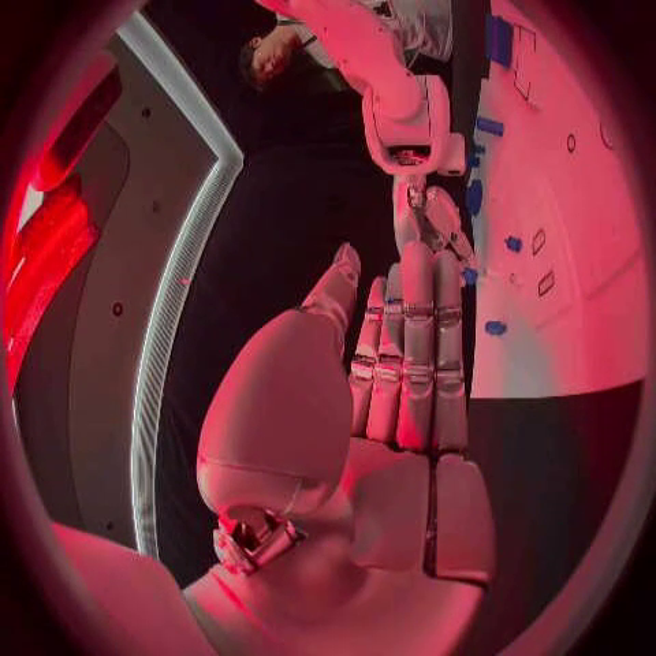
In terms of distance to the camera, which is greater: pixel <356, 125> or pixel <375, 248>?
pixel <356, 125>
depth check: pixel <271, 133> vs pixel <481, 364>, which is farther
pixel <271, 133>
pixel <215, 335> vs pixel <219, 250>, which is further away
pixel <219, 250>
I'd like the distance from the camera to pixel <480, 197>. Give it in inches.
9.7 inches
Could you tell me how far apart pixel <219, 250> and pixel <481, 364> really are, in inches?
52.4 inches
